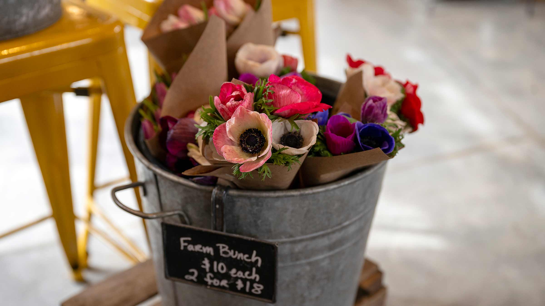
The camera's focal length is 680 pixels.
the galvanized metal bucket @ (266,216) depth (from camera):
76.9 cm
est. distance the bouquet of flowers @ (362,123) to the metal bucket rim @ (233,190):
17.0 cm
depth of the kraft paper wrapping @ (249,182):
75.5 cm
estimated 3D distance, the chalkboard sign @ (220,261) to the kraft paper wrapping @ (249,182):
11.0 cm
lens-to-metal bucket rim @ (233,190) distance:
75.1 cm
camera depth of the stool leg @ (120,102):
103.4 cm
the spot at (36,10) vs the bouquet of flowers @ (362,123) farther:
the spot at (36,10)
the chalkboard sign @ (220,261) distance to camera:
80.0 cm
